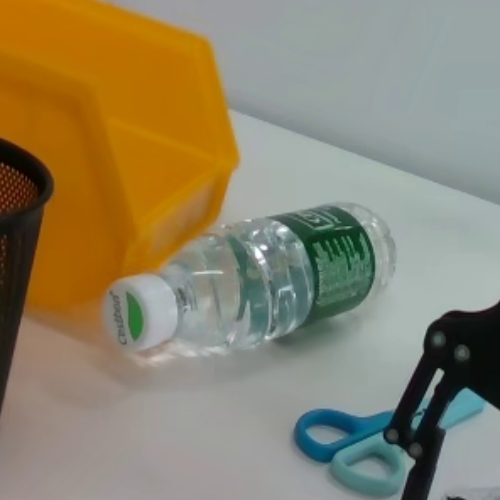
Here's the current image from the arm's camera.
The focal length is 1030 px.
Would a person carrying the bottle over to the scissors have to move it toward the right or the left side of the photo?
right
With the gripper camera view in mind, would the bottle be narrower than 3 cm?
no
With respect to the image's vertical axis, is the scissors displaced down or up from the bottle?
down
